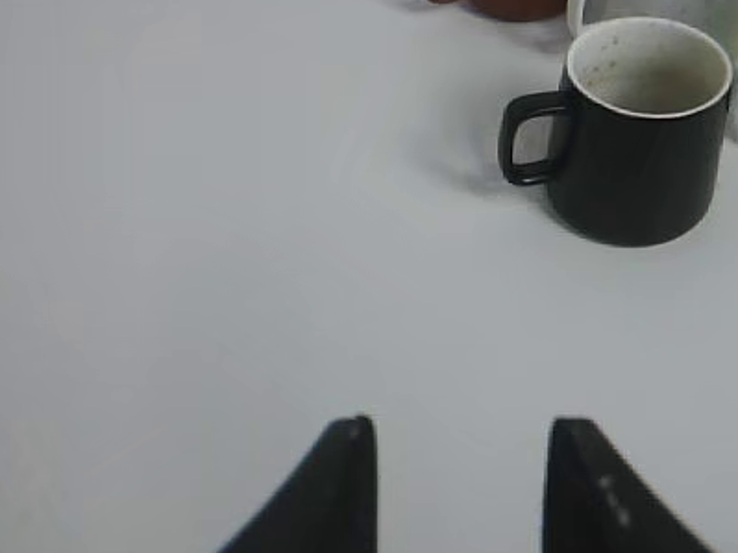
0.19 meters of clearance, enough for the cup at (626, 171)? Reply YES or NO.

YES

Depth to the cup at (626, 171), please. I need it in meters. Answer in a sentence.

The range from the camera to the cup at (626, 171) is 0.443 meters.

